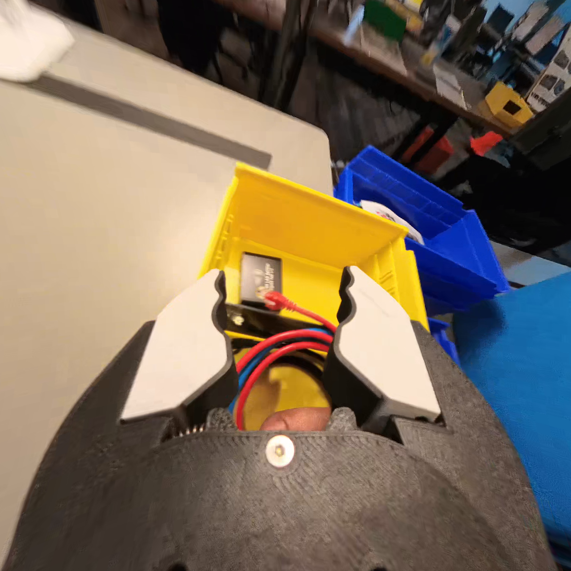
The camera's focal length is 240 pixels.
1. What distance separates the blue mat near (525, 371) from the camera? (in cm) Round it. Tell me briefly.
Roughly 39 cm from the viewpoint.
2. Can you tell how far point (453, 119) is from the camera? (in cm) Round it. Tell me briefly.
Roughly 168 cm.
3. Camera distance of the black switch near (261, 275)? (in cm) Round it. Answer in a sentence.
I'd estimate 29 cm.
